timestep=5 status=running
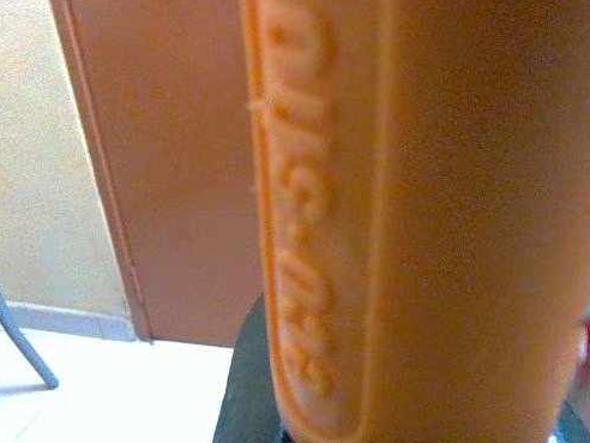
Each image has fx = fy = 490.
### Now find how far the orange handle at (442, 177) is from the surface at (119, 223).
1.198 metres

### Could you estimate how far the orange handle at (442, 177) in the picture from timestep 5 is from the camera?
0.051 metres

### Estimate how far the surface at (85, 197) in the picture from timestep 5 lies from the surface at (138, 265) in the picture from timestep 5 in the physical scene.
0.202 metres

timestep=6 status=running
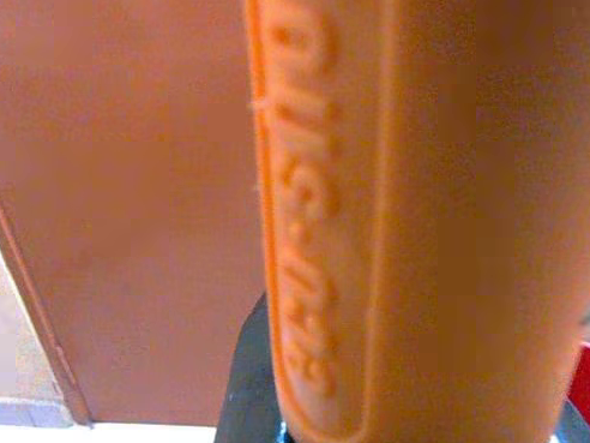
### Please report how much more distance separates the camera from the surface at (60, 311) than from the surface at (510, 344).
0.976 metres

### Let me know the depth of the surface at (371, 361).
0.061 metres

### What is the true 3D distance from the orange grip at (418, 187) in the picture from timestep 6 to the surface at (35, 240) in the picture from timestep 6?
1.030 metres

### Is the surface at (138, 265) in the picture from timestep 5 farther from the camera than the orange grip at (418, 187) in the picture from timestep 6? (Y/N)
Y

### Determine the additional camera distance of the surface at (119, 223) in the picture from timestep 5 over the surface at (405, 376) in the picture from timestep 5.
1.111 metres

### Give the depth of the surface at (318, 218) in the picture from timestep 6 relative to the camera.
0.058 metres

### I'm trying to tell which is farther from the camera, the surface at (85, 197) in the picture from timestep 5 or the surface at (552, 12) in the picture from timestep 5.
The surface at (85, 197) in the picture from timestep 5

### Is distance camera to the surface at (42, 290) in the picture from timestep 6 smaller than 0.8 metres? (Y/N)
N

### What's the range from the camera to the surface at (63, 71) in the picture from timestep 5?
1.041 metres

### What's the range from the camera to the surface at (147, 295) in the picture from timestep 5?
1.273 metres

